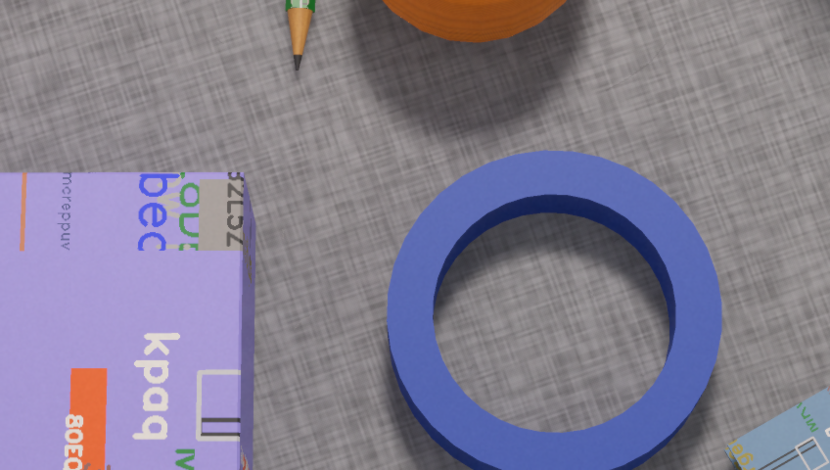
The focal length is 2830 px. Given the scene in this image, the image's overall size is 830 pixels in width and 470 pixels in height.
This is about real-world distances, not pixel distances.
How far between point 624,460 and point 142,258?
16.1cm

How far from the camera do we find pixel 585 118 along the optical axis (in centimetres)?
92.2

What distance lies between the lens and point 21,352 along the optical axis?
0.836 m

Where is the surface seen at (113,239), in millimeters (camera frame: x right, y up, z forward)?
(-90, -1, 844)

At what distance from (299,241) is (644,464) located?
132 mm

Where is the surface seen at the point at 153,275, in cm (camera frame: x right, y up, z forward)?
(-7.8, -1.2, 84.2)

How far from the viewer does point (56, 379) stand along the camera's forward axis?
32.84 inches

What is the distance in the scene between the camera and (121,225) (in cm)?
84.5

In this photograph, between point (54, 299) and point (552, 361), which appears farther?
point (552, 361)

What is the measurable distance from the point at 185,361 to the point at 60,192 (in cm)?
6.4

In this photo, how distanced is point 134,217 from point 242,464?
0.264ft

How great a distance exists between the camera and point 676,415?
87.4cm

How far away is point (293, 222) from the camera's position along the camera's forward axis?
914 millimetres

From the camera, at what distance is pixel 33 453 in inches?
32.64

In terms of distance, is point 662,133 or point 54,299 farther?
point 662,133

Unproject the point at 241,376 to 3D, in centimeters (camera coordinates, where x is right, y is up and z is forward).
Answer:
(-5.1, -4.2, 83.7)

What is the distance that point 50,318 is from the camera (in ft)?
2.751

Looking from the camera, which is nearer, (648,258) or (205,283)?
(205,283)

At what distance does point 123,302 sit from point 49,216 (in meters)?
0.035

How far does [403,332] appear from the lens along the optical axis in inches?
34.67

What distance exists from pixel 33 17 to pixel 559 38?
173 mm
